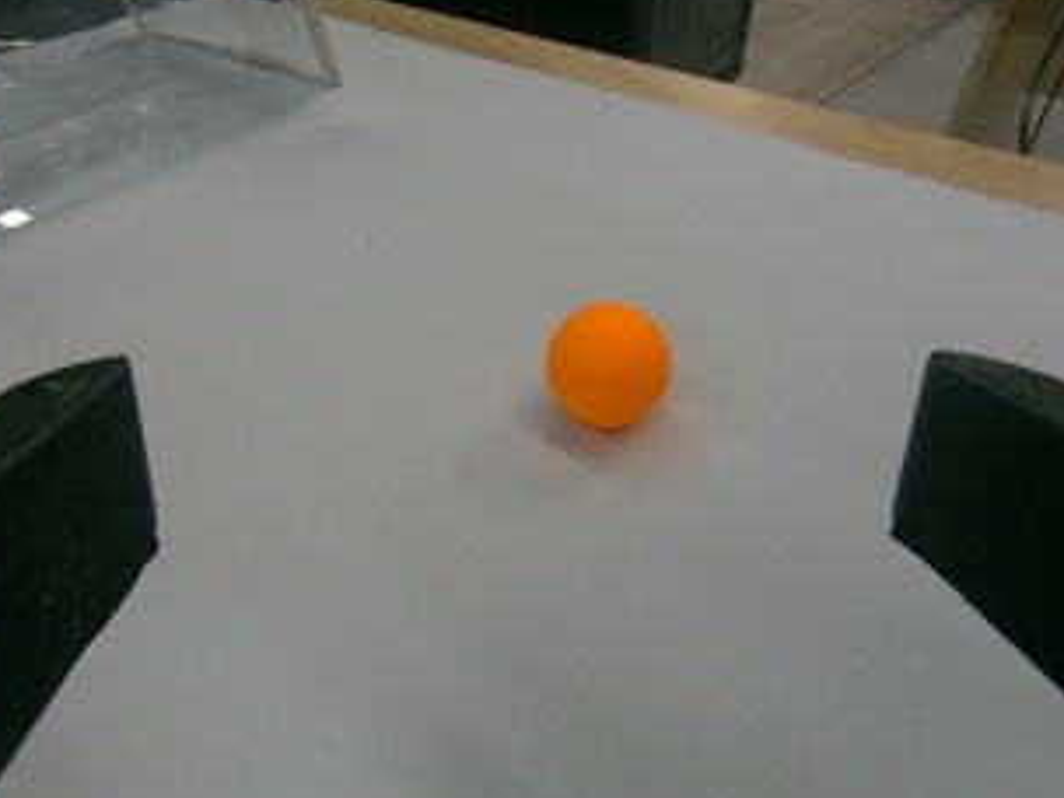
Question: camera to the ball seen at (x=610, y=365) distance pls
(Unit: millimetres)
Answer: I'd say 231 millimetres.

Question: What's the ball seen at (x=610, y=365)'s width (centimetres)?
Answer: 3.8 centimetres

